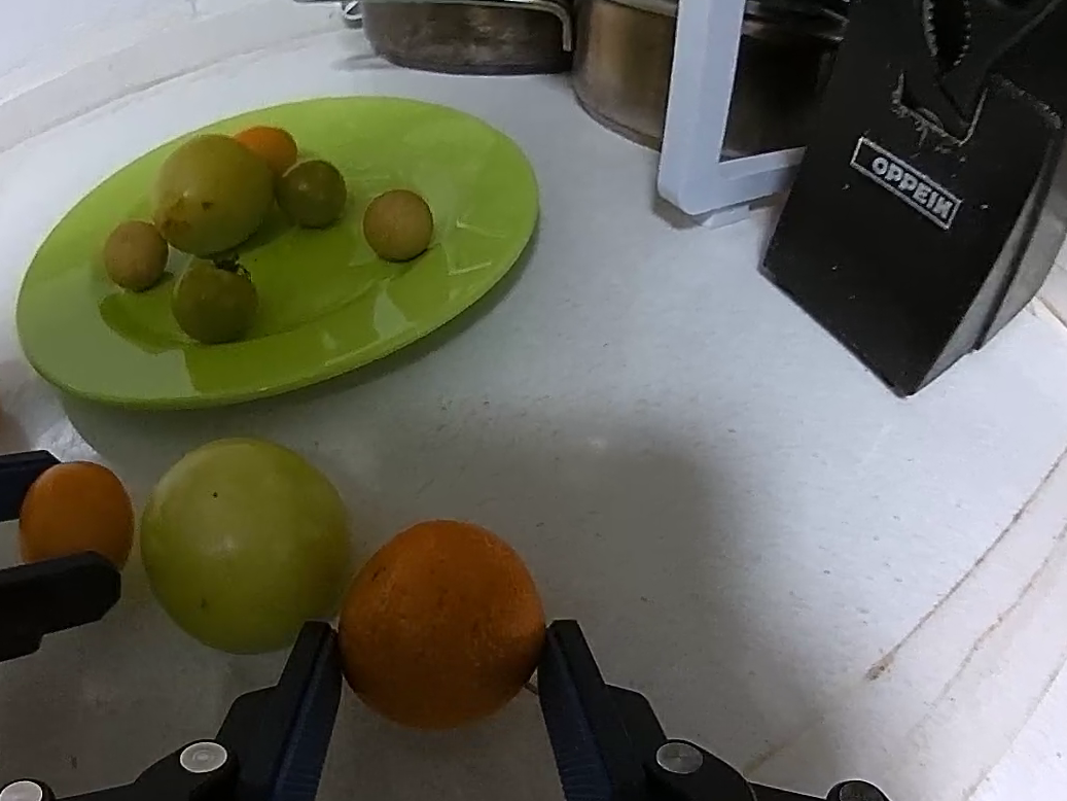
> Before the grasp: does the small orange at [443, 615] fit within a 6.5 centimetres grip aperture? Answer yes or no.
yes
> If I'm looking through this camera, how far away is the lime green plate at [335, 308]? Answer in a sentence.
The estimated depth of the lime green plate at [335, 308] from the camera is 21.2 centimetres.
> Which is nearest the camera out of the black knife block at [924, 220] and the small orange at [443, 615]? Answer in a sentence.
Between the black knife block at [924, 220] and the small orange at [443, 615], the one that comes first in depth is the small orange.
